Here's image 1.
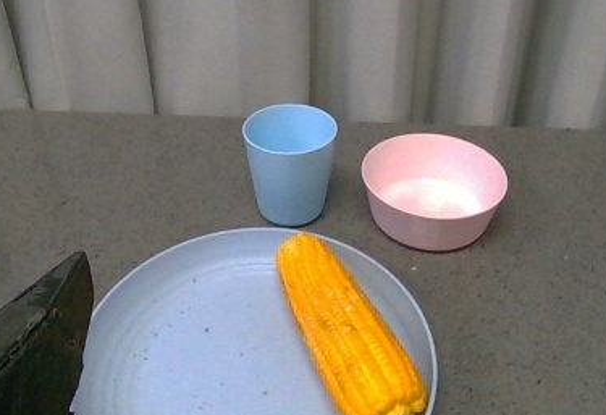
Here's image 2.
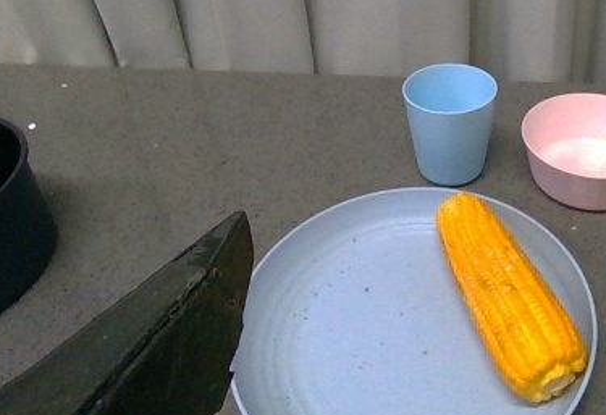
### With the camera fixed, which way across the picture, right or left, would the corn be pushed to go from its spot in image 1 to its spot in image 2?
Right

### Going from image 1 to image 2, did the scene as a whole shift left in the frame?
No

